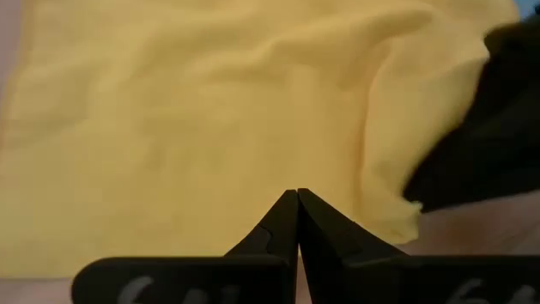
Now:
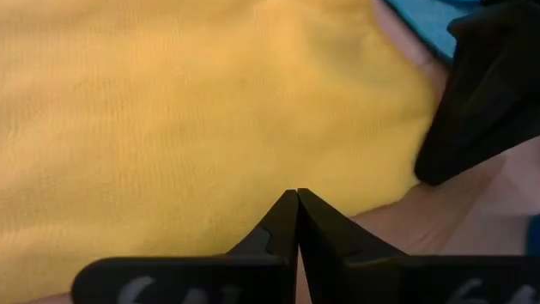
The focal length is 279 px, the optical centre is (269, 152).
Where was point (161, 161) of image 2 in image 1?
[308, 152]
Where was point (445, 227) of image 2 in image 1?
[515, 233]
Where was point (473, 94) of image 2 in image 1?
moved
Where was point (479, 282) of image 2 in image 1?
on the gripper
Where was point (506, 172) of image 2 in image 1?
out of view
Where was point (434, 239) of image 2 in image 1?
[504, 241]
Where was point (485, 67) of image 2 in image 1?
moved
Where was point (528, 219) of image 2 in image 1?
out of view
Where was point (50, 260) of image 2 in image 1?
[244, 204]
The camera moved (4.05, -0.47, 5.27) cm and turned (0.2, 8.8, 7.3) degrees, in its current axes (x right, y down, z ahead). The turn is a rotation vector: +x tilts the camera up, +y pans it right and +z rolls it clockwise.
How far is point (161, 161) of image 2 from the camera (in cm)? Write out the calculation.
Same point in image 1: (308, 152)
Lens distortion: small
Corrected for the turn = (308, 152) rotated by (-0.2, -8.8, -7.3) degrees = (265, 151)
Shift in x = 265 − 161 = 104 px
Pixels from centre = 265 − 269 = -4 px
Depth = (focal length × move right − pixels from centre × move ahead) ÷ shift = (279 × 4.05 − (-4) × 5.27) ÷ 104 = (1129.95 − (-21.08)) ÷ 104 = 1151.03 ÷ 104 = 11.1 cm
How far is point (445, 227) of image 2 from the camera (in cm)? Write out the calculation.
Same point in image 1: (515, 233)
Lens distortion: small
Corrected for the turn = (515, 233) rotated by (-0.2, -8.8, -7.3) degrees = (455, 199)
Shift in y = 199 − 227 = -28 px
Pixels from centre = 199 − 152 = 47 px
Depth = (focal length × move down − pixels from centre × move ahead) ÷ shift = (279 × (-0.47) − 47 × 5.27) ÷ (-28) = (-131.13 − 247.69) ÷ (-28) = -378.82 ÷ (-28) = 13.5 cm
